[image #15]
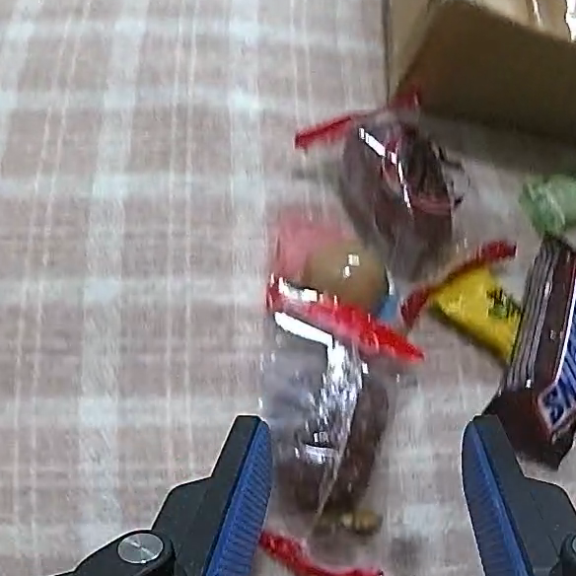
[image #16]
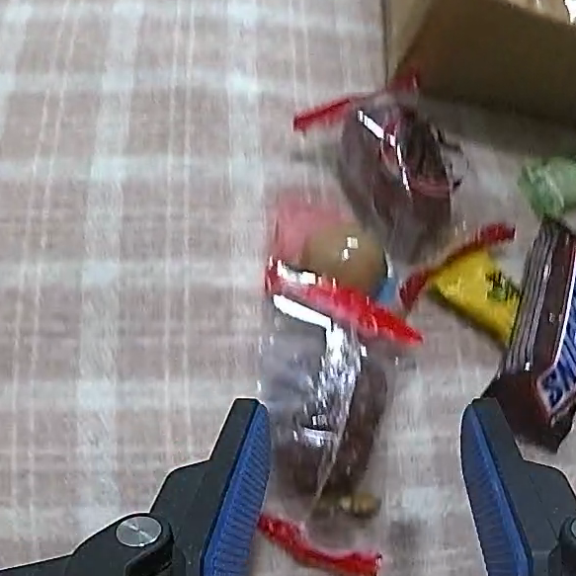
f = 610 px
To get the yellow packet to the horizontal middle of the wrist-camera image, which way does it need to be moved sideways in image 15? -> Left.
